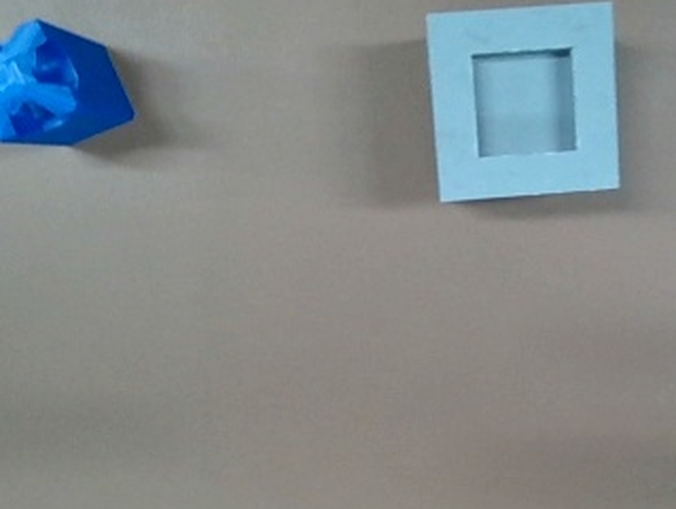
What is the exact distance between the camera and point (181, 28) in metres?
0.486

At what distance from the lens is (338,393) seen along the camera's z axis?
0.500 meters

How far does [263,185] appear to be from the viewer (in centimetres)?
49.1

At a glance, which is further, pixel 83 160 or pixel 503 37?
pixel 83 160

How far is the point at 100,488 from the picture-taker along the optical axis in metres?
0.521

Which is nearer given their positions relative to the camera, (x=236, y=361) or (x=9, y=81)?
(x=9, y=81)

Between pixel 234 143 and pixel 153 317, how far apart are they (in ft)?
0.374

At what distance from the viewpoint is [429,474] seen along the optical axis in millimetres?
501

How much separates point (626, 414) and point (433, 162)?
0.196 m

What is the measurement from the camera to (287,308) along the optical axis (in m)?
0.498

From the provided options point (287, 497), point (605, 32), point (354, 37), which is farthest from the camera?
point (287, 497)

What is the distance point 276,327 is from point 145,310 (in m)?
0.078

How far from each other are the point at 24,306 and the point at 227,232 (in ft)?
0.423

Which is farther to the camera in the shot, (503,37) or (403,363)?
(403,363)

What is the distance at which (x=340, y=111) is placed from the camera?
483mm

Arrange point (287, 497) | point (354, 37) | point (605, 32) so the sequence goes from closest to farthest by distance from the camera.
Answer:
1. point (605, 32)
2. point (354, 37)
3. point (287, 497)

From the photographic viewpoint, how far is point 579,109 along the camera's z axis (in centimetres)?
39.2

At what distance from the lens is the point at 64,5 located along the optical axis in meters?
0.491

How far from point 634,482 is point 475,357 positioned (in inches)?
5.18

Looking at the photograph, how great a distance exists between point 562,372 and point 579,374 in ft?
0.035

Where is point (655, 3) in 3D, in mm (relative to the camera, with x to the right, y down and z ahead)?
(182, -145, 458)

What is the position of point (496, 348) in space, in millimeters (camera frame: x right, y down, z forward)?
(97, 57, 488)

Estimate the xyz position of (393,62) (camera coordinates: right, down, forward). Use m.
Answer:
(0.033, -0.109, 0.477)
